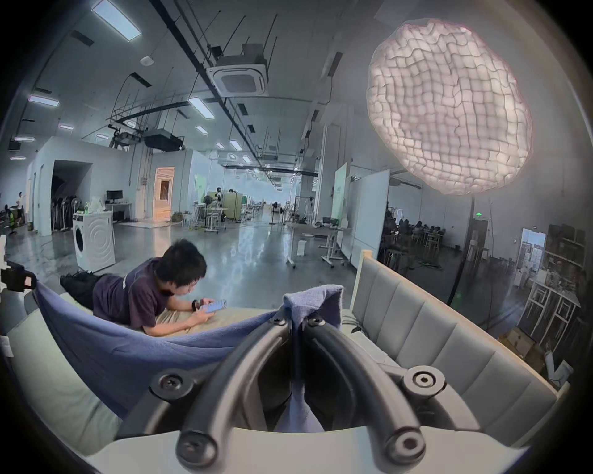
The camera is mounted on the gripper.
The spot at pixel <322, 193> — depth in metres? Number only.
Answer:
5.62
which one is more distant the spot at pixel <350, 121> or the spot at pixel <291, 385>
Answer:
spot at pixel <350, 121>
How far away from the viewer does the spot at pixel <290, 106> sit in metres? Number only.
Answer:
5.03
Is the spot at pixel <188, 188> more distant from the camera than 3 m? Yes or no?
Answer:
yes
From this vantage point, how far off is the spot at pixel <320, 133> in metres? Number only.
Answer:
5.94
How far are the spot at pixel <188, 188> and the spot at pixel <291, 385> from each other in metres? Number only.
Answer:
7.30
